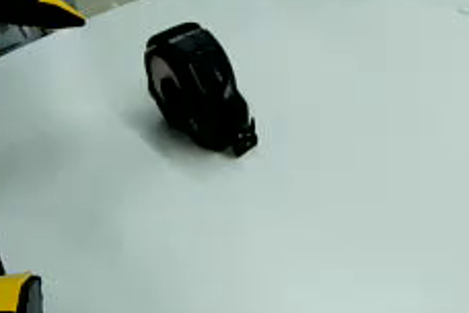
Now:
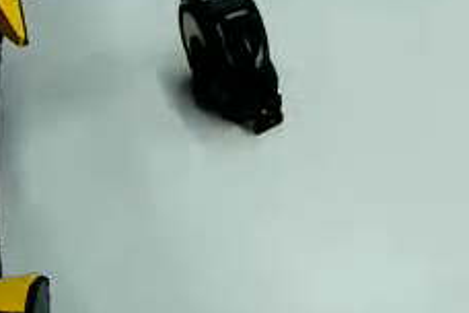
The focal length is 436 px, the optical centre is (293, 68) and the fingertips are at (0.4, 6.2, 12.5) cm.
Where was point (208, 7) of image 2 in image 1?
[177, 48]
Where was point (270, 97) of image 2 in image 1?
[243, 124]
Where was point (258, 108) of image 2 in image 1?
[234, 134]
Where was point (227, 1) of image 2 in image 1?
[193, 40]
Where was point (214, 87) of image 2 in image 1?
[192, 120]
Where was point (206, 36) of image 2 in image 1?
[179, 74]
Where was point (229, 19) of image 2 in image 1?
[199, 55]
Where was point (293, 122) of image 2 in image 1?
[266, 144]
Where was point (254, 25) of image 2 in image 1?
[220, 59]
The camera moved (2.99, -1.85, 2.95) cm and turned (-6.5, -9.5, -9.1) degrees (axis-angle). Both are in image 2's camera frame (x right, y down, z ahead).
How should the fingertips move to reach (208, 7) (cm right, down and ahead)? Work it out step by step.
In image 1: (177, 48)
Lens distortion: small
With the camera's turn undone = (177, 48) rotated by (6.5, 9.5, 9.1) degrees = (259, -13)
Parallax in x = 259 - 208 = 51 px
Pixels from centre = 259 - 293 = -34 px
Depth = (focal length * move right - pixels from centre * move ahead) / parallax = (436 * 2.99 - (-34) * 2.95) / 51 = (1303.64 - (-100.3)) / 51 = 1403.94 / 51 = 27.5 cm
Right of the camera = (x - centre x) * depth / focal length = (208 - 293) * 27.5 / 436 = -5.4 cm
Down from the camera = (y - centre y) * depth / focal length = (7 - 68) * 27.5 / 436 = -3.8 cm
From the fingertips = (right, down, depth) - fingertips = (-5.4, -3.8, 27.5) - (0.4, 6.2, 12.5) = (-5.8, -10.0, 15.0) cm
Would the fingertips close on that exact spot? no
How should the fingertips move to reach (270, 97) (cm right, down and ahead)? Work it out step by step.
In image 1: (243, 124)
Lens distortion: small
With the camera's turn undone = (243, 124) rotated by (6.5, 9.5, 9.1) degrees = (311, 71)
Parallax in x = 311 - 270 = 41 px
Pixels from centre = 311 - 293 = 18 px
Depth = (focal length * move right - pixels from centre * move ahead) / parallax = (436 * 2.99 - 18 * 2.95) / 41 = (1303.64 - 53.1) / 41 = 1250.54 / 41 = 30.5 cm
Right of the camera = (x - centre x) * depth / focal length = (270 - 293) * 30.5 / 436 = -1.6 cm
Down from the camera = (y - centre y) * depth / focal length = (97 - 68) * 30.5 / 436 = 2.0 cm
From the fingertips = (right, down, depth) - fingertips = (-1.6, 2.0, 30.5) - (0.4, 6.2, 12.5) = (-2.0, -4.2, 18.0) cm
Would the fingertips close on that exact spot? no
